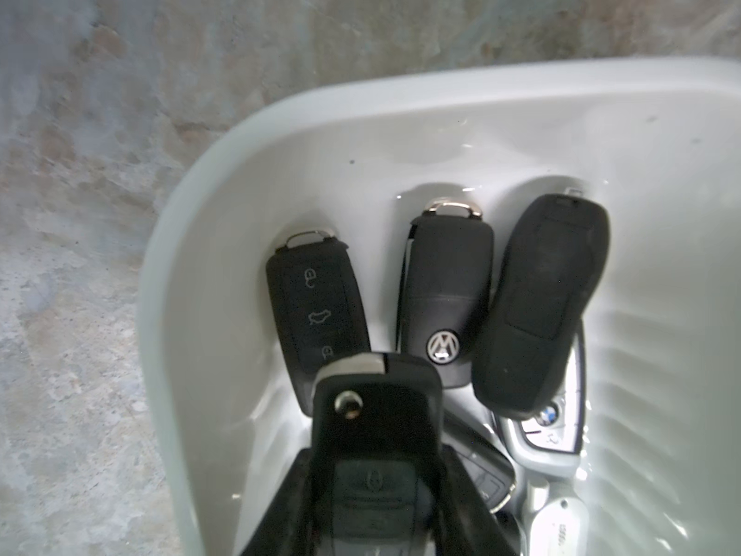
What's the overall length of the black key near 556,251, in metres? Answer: My estimate is 0.077 m.
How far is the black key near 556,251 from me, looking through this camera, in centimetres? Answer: Approximately 10.9 cm.
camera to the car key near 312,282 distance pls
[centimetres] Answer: Close to 11.2 cm.
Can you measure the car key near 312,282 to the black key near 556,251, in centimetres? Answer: 8.7 cm or so.
